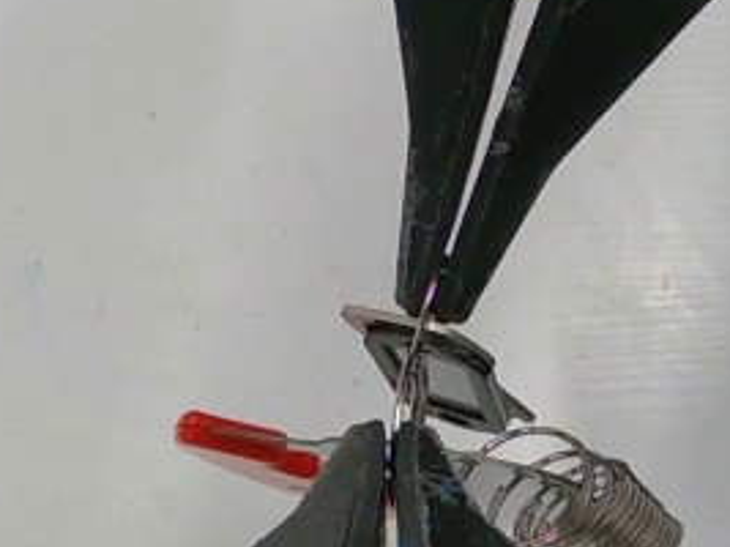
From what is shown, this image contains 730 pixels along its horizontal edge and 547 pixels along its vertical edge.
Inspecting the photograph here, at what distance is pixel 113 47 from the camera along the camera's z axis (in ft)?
1.542

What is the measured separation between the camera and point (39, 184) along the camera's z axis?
0.455m

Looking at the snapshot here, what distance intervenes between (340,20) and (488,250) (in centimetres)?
30.6

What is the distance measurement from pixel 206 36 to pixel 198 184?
0.068 meters

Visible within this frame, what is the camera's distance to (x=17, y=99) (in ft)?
1.557

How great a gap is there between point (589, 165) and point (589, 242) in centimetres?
3.0

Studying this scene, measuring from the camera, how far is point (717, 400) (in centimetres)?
34.6

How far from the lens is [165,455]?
1.292ft

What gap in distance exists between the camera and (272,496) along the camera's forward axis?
377mm

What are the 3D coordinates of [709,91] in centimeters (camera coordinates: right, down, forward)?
(12.4, -6.5, 38.6)

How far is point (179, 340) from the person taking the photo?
0.410m

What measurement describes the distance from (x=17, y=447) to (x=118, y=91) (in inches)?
6.05

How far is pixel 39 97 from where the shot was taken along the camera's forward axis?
471mm

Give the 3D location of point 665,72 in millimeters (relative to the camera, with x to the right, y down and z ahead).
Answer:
(111, -73, 393)

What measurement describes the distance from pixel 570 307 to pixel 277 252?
113mm

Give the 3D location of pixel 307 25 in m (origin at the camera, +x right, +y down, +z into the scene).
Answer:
(-0.023, -0.101, 0.445)

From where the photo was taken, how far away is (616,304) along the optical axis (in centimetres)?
36.7

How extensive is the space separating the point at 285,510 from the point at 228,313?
0.260ft
